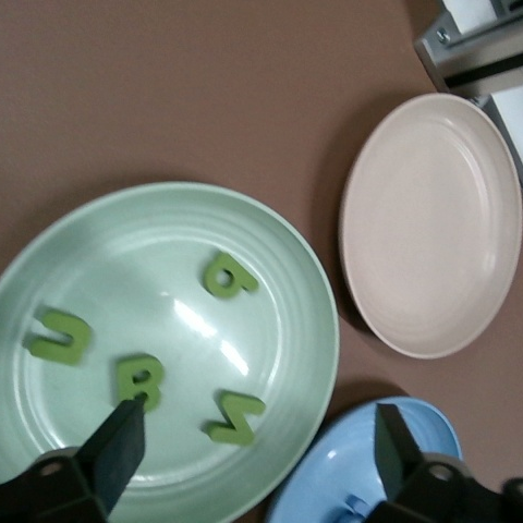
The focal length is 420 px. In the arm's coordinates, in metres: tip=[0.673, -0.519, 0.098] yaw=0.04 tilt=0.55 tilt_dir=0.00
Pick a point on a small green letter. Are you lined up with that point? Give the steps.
Small green letter: at (138, 373)
Going straight down, the gripper lands at: (182, 357)
Offset right in the image ≈ -0.026 m
Offset up in the image ≈ -0.004 m
Image right, in the arm's axes = (cos(yaw), sin(yaw)) = (cos(0.04), sin(0.04)) = (0.999, 0.040)
Image up, in the arm's axes = (-sin(yaw), cos(yaw)) = (-0.040, 0.999)
Move = offset right × image right + offset up × image up = -0.026 × (0.999, 0.040) + (-0.004) × (-0.040, 0.999) = (-0.026, -0.005) m
New position = tip + move = (0.673, -0.519) + (-0.026, -0.005) = (0.647, -0.524) m
Length of the move = √((-0.026)² + (-0.005)²) = 0.026 m
Lined up (within 0.02 m)? 0.026 ≥ 0.02, so no
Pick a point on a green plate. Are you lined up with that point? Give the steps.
Green plate: at (122, 266)
Going straight down, the gripper lands at: (182, 357)
Offset right in the image ≈ -0.031 m
Offset up in the image ≈ 0.056 m
Image right, in the arm's axes = (cos(yaw), sin(yaw)) = (cos(0.04), sin(0.04)) = (0.999, 0.040)
Image up, in the arm's axes = (-sin(yaw), cos(yaw)) = (-0.040, 0.999)
Move = offset right × image right + offset up × image up = -0.031 × (0.999, 0.040) + 0.056 × (-0.040, 0.999) = (-0.033, 0.055) m
New position = tip + move = (0.673, -0.519) + (-0.033, 0.055) = (0.640, -0.464) m
Length of the move = √((-0.033)² + 0.055²) = 0.064 m
Lined up (within 0.02 m)? 0.064 ≥ 0.02, so no
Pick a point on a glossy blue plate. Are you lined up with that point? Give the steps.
Glossy blue plate: at (338, 473)
Going straight down, the gripper lands at: (182, 357)
Offset right in the image ≈ 0.117 m
Offset up in the image ≈ -0.114 m
Image right, in the arm's axes = (cos(yaw), sin(yaw)) = (cos(0.04), sin(0.04)) = (0.999, 0.040)
Image up, in the arm's axes = (-sin(yaw), cos(yaw)) = (-0.040, 0.999)
Move = offset right × image right + offset up × image up = 0.117 × (0.999, 0.040) + (-0.114) × (-0.040, 0.999) = (0.121, -0.109) m
New position = tip + move = (0.673, -0.519) + (0.121, -0.109) = (0.794, -0.628) m
Length of the move = √(0.121² + (-0.109)²) = 0.163 m
Lined up (within 0.02 m)? 0.163 ≥ 0.02, so no
